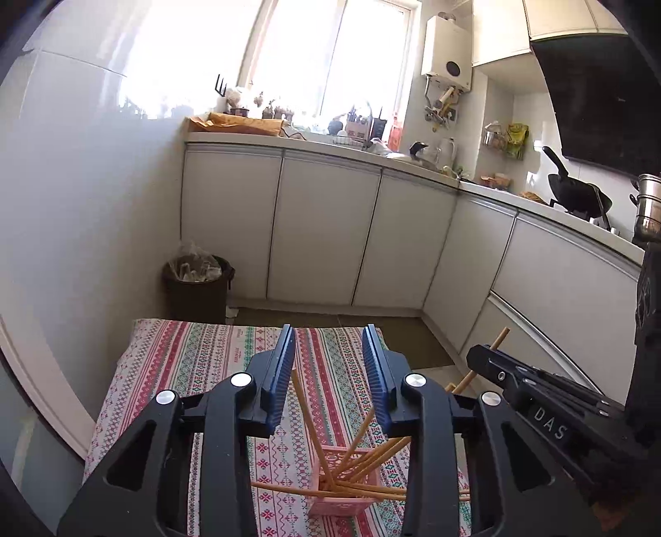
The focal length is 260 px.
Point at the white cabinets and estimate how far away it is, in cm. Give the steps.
Location: (321, 231)
Endpoints: (273, 226), (365, 240)
Size in pixels = sqrt((365 - 273)**2 + (240 - 226)**2) = 93 px
Actual size ~ 39.2 cm
Distance from the camera = focal length * actual size / size in pixels = 260 * 39.2 / 93 = 109.6 cm
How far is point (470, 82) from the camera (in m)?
1.15
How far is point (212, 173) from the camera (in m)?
0.86
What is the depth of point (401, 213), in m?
1.06
